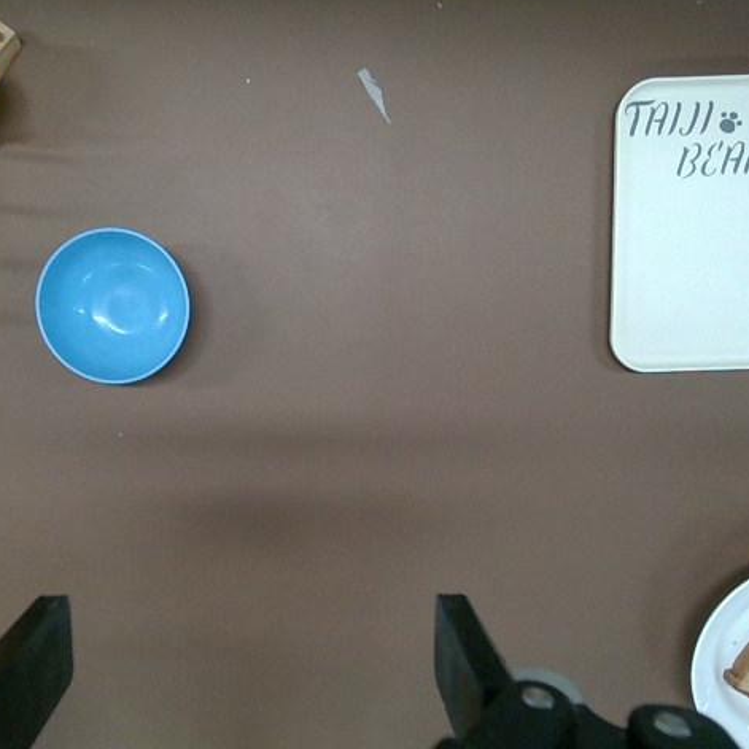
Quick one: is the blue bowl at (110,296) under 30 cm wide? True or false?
True

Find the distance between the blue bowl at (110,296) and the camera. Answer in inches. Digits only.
22.5

